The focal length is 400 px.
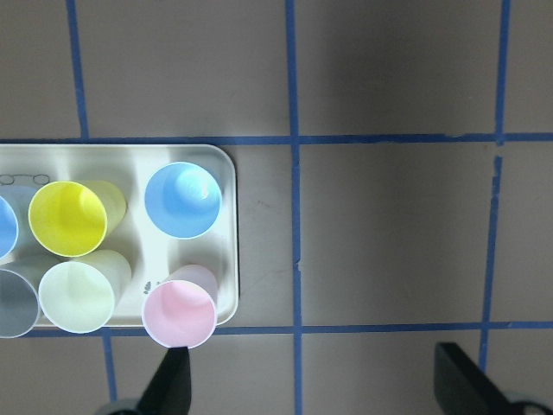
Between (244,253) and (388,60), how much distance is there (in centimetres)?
27.9

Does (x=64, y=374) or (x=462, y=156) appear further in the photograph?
(x=64, y=374)

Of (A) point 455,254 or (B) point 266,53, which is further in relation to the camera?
(A) point 455,254

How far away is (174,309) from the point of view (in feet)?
1.418

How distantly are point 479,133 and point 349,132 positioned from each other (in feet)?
0.500

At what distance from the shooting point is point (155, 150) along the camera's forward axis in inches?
17.91

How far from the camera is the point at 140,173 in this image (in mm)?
460

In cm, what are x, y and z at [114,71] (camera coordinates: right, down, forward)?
(-18.2, -15.3, 44.3)

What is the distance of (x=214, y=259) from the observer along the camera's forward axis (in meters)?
0.483

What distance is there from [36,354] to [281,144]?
0.404m

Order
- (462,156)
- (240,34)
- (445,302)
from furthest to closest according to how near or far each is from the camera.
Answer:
(445,302) > (462,156) > (240,34)

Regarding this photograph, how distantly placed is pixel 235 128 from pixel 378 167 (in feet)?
0.570

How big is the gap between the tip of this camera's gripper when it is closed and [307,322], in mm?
359

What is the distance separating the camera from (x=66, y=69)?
0.442 meters

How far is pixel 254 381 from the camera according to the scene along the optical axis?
0.521m

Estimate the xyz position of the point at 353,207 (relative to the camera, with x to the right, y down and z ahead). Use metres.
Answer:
(0.090, -0.002, 0.481)

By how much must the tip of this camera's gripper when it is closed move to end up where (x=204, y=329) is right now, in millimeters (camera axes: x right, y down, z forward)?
(-90, 69, 259)

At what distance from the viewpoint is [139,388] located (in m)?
0.518

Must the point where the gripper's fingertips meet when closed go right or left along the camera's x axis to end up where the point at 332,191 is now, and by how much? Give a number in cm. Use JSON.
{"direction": "right", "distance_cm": 5.1}

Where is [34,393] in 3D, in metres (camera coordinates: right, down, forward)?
(-0.316, 0.239, 0.515)

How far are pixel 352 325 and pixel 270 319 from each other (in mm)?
105

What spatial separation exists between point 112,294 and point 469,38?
472 millimetres

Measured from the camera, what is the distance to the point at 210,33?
0.439m

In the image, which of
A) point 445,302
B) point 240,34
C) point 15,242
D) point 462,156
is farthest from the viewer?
point 445,302

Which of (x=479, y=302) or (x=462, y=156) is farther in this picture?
(x=479, y=302)

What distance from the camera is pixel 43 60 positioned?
17.29 inches

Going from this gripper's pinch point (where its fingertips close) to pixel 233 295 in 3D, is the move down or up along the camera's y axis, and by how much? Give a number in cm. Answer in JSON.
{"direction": "down", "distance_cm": 4.8}
